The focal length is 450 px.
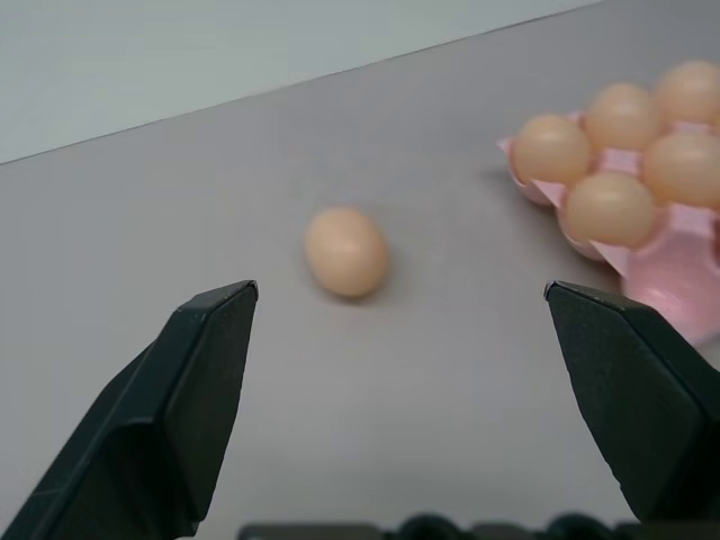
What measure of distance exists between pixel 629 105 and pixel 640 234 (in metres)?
0.079

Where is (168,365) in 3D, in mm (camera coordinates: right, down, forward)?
(-28, 14, 65)

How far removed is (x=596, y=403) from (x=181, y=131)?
0.980 feet

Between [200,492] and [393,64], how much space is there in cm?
33.5

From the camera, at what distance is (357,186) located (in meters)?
0.257

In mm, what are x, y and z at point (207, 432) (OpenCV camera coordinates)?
(-25, 26, 72)

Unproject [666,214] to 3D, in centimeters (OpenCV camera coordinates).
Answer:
(13.7, -2.6, 19.6)

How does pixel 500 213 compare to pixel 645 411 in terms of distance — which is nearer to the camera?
pixel 645 411

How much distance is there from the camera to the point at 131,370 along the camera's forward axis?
65mm

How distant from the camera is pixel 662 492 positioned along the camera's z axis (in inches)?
2.59

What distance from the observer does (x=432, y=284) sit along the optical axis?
0.706ft

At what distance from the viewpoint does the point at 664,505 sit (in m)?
0.065

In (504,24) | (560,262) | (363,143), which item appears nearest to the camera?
(560,262)

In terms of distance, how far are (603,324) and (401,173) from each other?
19.6cm

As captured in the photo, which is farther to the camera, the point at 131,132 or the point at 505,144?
the point at 131,132

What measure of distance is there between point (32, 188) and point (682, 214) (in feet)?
1.174

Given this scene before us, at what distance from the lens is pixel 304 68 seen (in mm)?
339

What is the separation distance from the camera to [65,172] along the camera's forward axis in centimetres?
28.0

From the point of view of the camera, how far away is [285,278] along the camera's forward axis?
0.219 m

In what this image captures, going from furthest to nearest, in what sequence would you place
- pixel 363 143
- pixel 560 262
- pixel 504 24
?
pixel 504 24 → pixel 363 143 → pixel 560 262

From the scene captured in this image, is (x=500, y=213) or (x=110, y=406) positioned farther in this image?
(x=500, y=213)

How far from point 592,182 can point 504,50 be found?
20.2 centimetres

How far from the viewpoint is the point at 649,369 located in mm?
68
